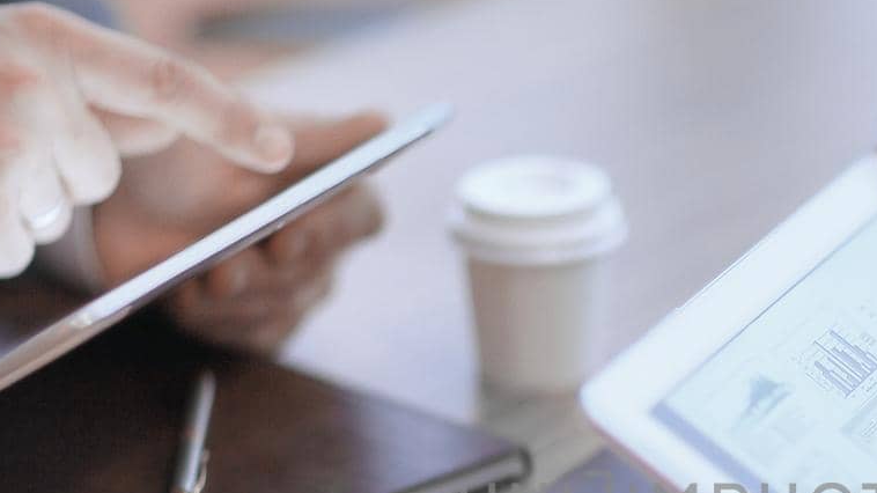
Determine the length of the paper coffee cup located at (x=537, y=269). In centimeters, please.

10.4

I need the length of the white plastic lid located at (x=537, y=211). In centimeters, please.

7.6

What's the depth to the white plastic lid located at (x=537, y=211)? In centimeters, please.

118.2

